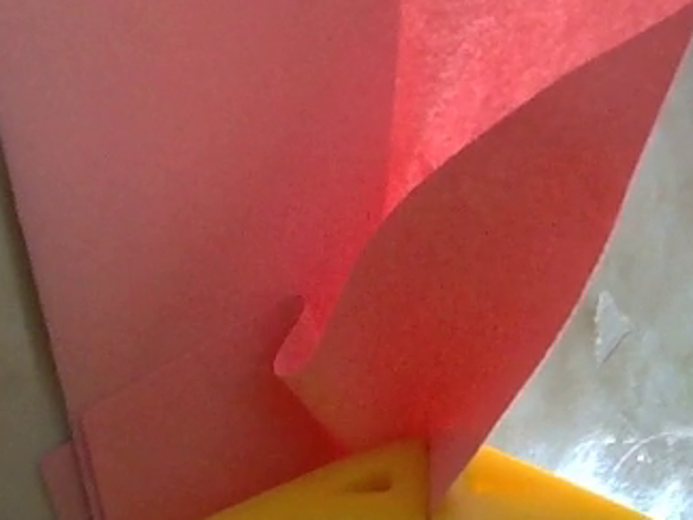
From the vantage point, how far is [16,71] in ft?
0.224

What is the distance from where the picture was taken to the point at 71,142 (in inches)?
2.86

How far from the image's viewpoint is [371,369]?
0.089 meters

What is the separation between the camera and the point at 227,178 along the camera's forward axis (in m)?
0.085

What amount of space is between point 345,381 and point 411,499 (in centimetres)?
1.5

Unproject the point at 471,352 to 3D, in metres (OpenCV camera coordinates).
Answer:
(0.013, 0.009, 0.087)

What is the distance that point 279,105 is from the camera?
3.53 inches

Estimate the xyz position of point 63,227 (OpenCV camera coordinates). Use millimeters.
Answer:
(-24, -3, 73)

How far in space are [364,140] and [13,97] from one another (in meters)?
0.043

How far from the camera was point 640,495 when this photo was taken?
0.178 metres

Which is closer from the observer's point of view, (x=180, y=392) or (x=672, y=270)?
(x=180, y=392)

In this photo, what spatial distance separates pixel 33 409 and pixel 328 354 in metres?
0.029

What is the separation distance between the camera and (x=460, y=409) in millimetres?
89

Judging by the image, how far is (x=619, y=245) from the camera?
0.163 m

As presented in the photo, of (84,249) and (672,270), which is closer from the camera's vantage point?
(84,249)

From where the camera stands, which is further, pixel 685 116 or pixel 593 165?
pixel 685 116

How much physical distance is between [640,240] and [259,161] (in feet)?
0.360

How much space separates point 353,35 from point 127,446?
5.1 centimetres

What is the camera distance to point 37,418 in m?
0.073

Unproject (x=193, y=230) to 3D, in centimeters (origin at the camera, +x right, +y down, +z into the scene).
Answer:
(-1.5, -0.3, 8.3)
